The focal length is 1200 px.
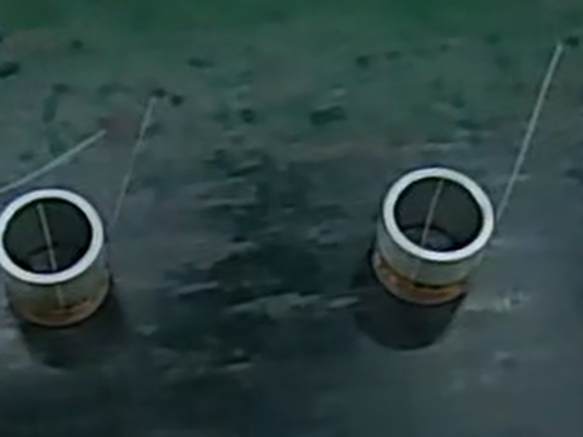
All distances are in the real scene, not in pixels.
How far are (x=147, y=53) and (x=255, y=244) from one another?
68 millimetres

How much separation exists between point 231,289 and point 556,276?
80 mm

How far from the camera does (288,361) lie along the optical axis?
283mm

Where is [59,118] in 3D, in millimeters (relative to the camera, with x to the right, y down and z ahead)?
(-62, -26, 316)

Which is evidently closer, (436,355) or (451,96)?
(436,355)

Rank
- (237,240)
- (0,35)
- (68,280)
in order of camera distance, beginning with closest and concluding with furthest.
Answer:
1. (68,280)
2. (237,240)
3. (0,35)

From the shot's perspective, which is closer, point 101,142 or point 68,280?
point 68,280

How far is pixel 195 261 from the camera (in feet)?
0.969

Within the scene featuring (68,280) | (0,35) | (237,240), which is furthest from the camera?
(0,35)

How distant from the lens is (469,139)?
31.8cm

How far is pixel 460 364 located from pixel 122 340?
0.080m

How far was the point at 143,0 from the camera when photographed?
34.0 cm

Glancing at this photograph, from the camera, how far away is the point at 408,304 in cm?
29.4

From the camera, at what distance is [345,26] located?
0.337 metres

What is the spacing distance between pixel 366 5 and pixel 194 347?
115 mm

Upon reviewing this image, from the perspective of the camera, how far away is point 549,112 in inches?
12.79

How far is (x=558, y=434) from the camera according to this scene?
27.9 cm

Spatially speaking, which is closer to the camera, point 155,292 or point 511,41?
point 155,292

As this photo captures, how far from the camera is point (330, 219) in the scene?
30.3 centimetres

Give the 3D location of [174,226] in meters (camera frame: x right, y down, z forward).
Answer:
(-0.029, 0.002, 0.301)

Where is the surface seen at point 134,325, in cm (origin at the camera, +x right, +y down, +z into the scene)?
(-3.8, 2.6, 28.6)

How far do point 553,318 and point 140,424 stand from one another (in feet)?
0.336

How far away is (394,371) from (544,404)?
3.5cm
